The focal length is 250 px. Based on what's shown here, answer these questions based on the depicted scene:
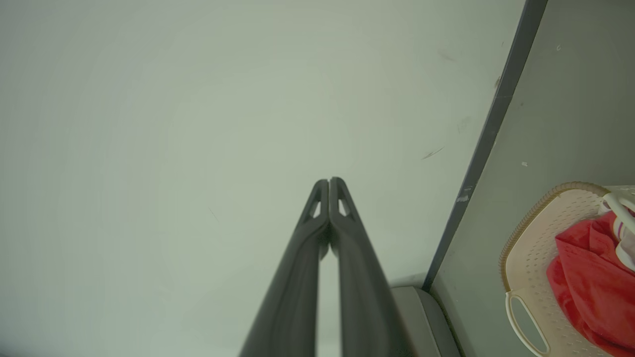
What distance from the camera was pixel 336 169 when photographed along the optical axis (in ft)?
2.162

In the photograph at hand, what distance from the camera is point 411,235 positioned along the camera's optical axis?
36.28 inches

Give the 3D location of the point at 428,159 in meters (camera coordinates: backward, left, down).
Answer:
(-0.675, -0.302, -0.043)

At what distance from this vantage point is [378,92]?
20.76 inches

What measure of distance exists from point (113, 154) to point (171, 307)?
80.2 cm

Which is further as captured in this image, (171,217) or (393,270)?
(393,270)

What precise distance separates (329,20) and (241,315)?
1.234 m

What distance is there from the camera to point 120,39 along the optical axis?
404 mm

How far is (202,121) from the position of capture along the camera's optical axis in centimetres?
52.3

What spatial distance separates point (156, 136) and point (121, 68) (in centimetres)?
14.7

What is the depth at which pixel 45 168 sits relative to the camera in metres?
0.542

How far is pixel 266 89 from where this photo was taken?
49.2 cm

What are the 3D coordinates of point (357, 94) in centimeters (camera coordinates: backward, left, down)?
(-52.3, -8.3, -17.2)

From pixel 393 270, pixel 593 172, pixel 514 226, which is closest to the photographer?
pixel 593 172

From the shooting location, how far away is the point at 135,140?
0.531m

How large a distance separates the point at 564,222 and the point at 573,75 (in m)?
0.260

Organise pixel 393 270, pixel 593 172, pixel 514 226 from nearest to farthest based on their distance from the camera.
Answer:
pixel 593 172
pixel 514 226
pixel 393 270

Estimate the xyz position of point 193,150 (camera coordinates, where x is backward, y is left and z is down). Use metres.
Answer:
(-0.567, 0.288, -0.057)

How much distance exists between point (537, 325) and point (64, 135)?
978mm

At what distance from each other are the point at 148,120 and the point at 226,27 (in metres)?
0.257

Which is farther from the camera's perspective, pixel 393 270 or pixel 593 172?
pixel 393 270

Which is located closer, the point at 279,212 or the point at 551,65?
the point at 551,65

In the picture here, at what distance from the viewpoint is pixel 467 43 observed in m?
0.480
